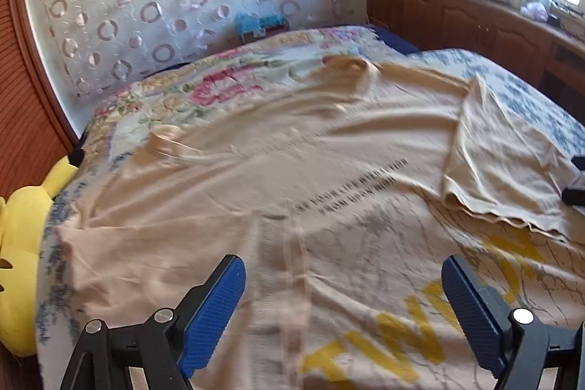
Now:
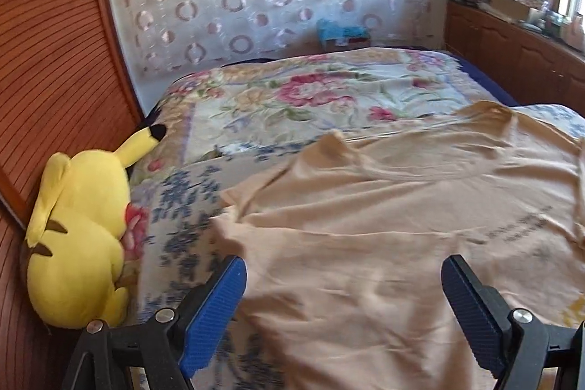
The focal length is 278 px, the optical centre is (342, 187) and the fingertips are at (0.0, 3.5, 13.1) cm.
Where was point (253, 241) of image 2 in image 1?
[80, 242]
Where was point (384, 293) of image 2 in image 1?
[168, 280]
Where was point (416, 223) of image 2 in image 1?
[219, 205]
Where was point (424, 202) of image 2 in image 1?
[230, 181]
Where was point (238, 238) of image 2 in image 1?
[70, 240]
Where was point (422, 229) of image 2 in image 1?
[221, 210]
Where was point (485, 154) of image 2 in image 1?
[323, 115]
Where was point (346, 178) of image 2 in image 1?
[165, 170]
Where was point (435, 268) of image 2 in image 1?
[219, 252]
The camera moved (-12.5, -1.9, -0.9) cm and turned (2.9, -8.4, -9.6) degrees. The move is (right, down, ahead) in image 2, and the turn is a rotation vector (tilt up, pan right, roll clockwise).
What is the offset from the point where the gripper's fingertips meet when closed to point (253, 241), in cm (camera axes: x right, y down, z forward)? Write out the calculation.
Match in image 1: (80, 242)
Lens distortion: too large to triangulate
Estimated depth: about 18.4 cm
Right of the camera: about -6.2 cm
Down from the camera: about 3.8 cm
From the fingertips = (right, down, depth) - fingertips = (-6.2, 3.8, 18.4) - (0.0, 3.5, 13.1) = (-6.2, 0.3, 5.3) cm
If I closed now, would that point be between the fingertips? no
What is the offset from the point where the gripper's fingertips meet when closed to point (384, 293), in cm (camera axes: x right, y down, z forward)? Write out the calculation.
Match in image 1: (168, 280)
Lens distortion: too large to triangulate
Estimated depth: about 17.1 cm
Right of the camera: about 2.7 cm
Down from the camera: about 7.0 cm
From the fingertips = (right, down, depth) - fingertips = (2.7, 7.0, 17.1) - (0.0, 3.5, 13.1) = (2.7, 3.5, 4.0) cm
If I closed now, would that point be between the fingertips? no
